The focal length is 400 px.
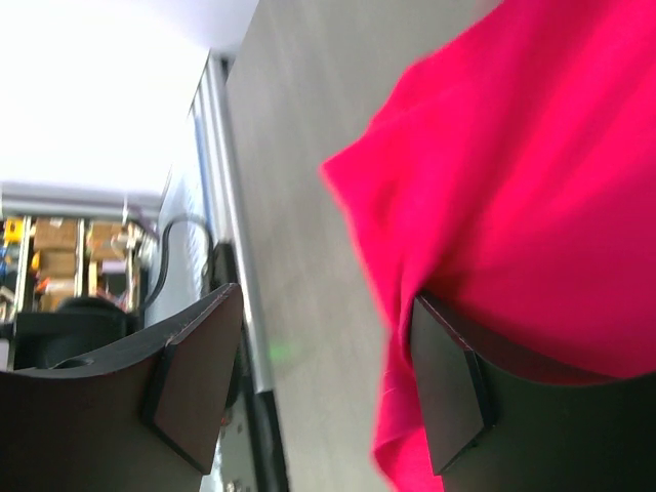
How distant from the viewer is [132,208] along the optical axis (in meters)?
0.587

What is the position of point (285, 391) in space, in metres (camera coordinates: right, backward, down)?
(-0.028, -0.252, 0.092)

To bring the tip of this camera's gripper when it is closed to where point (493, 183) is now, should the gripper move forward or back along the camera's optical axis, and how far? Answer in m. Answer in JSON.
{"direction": "back", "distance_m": 0.029}

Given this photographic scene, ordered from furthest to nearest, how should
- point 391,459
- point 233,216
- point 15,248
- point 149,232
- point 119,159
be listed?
point 15,248 → point 149,232 → point 119,159 → point 233,216 → point 391,459

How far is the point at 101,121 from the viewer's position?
46.7cm

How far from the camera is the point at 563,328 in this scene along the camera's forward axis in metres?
0.108

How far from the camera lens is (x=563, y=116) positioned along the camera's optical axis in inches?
4.20

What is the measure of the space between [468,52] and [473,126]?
0.095 ft

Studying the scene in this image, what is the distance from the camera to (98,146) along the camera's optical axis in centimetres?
49.9

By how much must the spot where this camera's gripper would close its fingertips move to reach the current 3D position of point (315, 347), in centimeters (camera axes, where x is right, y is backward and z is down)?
(-0.5, -7.3, 3.9)

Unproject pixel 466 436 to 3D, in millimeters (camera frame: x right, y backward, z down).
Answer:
(29, -84, 40)

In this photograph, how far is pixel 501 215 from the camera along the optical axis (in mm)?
119

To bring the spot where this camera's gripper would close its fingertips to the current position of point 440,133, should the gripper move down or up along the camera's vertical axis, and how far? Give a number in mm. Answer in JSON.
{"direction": "up", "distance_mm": 55}

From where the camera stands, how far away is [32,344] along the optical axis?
22.4cm

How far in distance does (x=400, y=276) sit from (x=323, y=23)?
161 mm

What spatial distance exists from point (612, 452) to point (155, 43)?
465mm

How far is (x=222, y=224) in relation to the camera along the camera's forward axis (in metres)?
0.354

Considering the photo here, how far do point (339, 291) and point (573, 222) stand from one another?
11.9 cm

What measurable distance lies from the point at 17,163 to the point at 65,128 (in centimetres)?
8.8

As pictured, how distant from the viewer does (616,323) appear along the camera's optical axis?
98mm

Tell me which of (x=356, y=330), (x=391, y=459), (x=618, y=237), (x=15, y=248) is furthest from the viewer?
(x=15, y=248)

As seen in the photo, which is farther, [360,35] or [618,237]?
[360,35]

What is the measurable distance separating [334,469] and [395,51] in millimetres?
201

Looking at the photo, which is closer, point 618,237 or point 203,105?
point 618,237

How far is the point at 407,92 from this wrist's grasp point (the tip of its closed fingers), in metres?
0.082

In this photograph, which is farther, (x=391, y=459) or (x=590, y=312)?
(x=391, y=459)

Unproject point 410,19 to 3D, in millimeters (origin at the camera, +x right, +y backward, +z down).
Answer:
(33, -165, -93)
